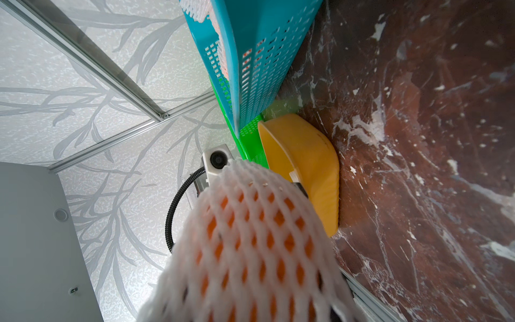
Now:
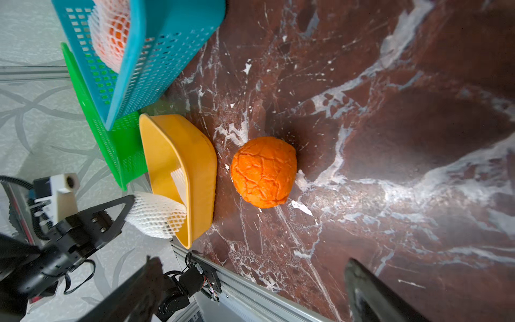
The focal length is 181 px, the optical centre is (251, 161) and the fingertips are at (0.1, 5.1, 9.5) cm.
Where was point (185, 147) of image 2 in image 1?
[298, 152]
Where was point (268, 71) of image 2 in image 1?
[423, 20]
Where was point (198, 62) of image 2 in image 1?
[306, 49]
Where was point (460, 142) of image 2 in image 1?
out of view
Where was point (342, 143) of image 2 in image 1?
out of view
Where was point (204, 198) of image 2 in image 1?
[325, 204]
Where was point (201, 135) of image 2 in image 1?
[317, 133]
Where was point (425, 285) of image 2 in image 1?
out of view
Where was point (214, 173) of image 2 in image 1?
[336, 176]
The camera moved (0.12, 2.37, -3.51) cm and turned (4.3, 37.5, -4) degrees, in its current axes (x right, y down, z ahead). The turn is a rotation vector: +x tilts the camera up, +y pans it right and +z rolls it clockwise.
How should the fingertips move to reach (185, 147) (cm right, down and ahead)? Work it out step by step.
Same point in image 1: (298, 152)
Lens distortion: small
Without the rotation = (298, 152) rotated by (-4.3, -37.5, 4) degrees = (174, 165)
Parallax in y = 165 - 147 = 18 px
Pixels from centre = 165 - 161 = 4 px
Depth = (focal length · move down - pixels from centre · move ahead) / parallax = (181 · 2.37 - 4 · (-3.51)) / 18 = (428.97 - (-14.04)) / 18 = 443.01 / 18 = 24.6 cm
Right of the camera = (x - centre x) · depth / focal length = (185 - 251) · 24.6 / 181 = -9.0 cm
Down from the camera = (y - centre y) · depth / focal length = (147 - 161) · 24.6 / 181 = -1.9 cm
From the fingertips = (right, down, depth) - fingertips = (-9.0, -1.9, 24.6) - (0.1, 5.1, 9.5) = (-9.1, -7.0, 15.1) cm
Between the fingers? no
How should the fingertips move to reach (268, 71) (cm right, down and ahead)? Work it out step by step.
Same point in image 1: (423, 20)
Lens distortion: small
Without the rotation = (423, 20) rotated by (-4.3, -37.5, 4) degrees = (273, 80)
Parallax in y = 80 - 71 = 9 px, too small to triangulate
Estimated depth ≈ 18.2 cm
Right of the camera ≈ 1.7 cm
Down from the camera ≈ -8.4 cm
From the fingertips = (right, down, depth) - fingertips = (1.7, -8.4, 18.2) - (0.1, 5.1, 9.5) = (1.6, -13.5, 8.7) cm
Between the fingers? no
